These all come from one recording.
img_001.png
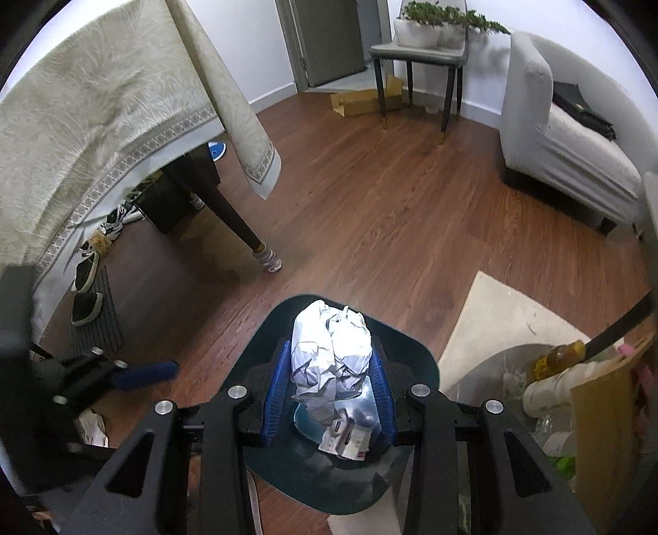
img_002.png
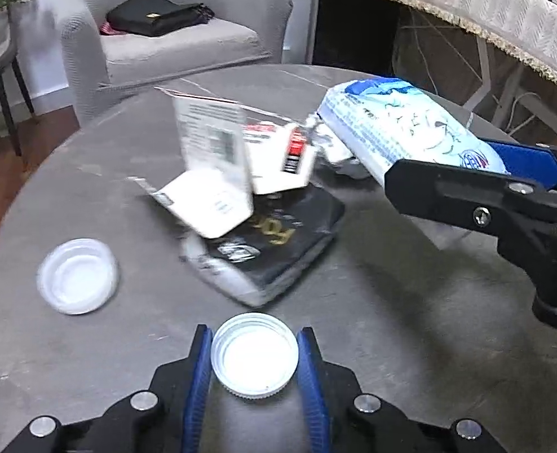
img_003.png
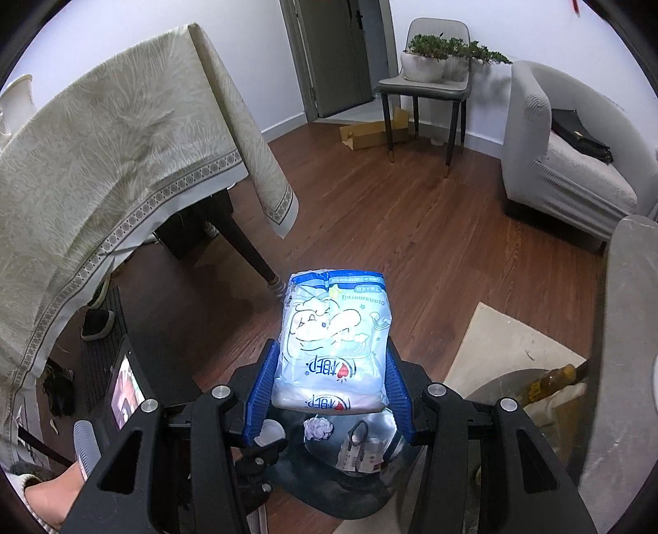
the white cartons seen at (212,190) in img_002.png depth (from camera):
165 millimeters
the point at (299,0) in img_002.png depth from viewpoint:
1334 millimeters
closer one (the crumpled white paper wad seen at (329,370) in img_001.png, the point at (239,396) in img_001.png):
The point at (239,396) in img_001.png
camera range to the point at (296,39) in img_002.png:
1485 millimeters
